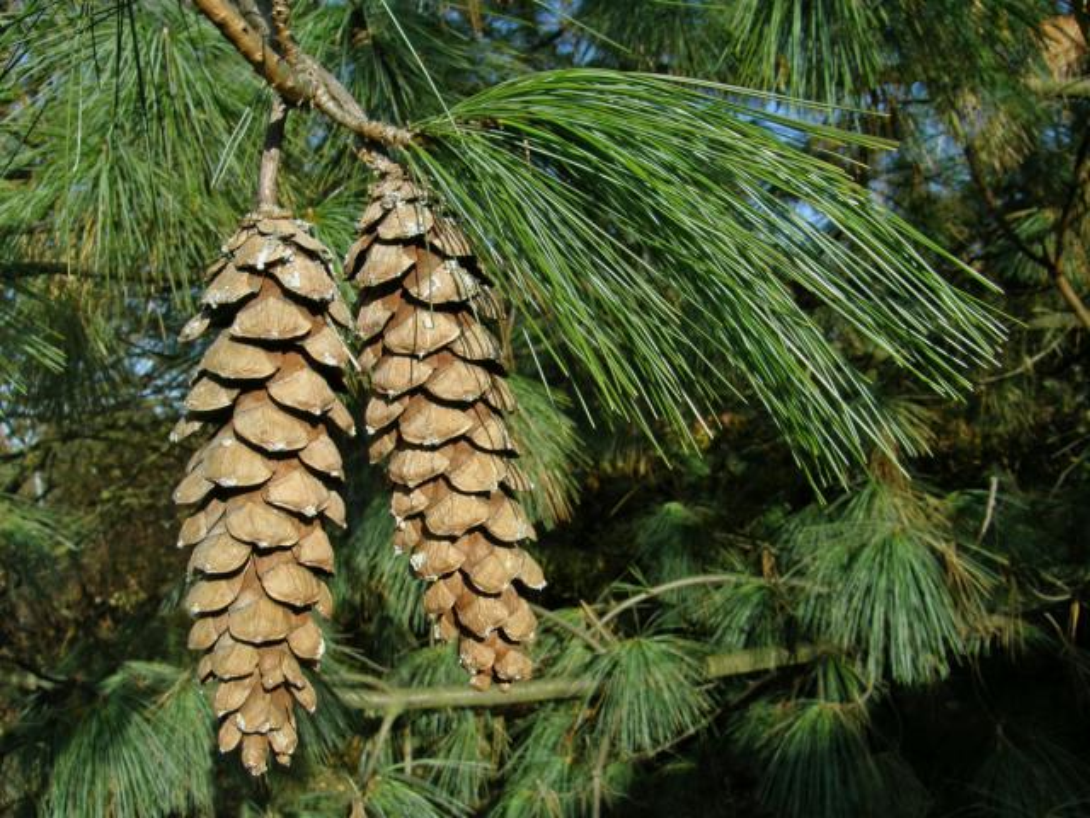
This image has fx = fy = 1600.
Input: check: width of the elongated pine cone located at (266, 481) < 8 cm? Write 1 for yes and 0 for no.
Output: 1
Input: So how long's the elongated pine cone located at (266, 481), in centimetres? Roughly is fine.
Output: 19 cm
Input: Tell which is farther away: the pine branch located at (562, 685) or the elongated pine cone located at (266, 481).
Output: the pine branch
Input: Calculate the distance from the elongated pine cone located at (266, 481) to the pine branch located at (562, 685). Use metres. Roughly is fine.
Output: 0.68 m
